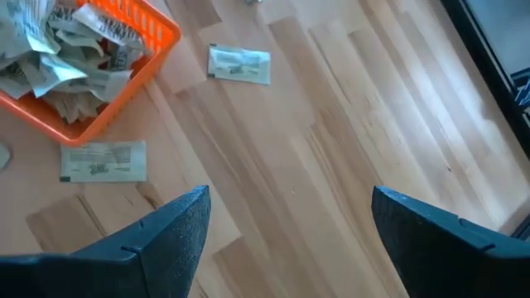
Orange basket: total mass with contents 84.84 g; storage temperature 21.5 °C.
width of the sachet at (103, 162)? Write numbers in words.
three centimetres
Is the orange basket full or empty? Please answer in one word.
Full
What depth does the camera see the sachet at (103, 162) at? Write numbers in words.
twenty-two centimetres
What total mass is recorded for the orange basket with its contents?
84.84 g
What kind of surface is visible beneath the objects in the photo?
The objects are on a light brown wood-plank surface.
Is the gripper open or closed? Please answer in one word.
Open
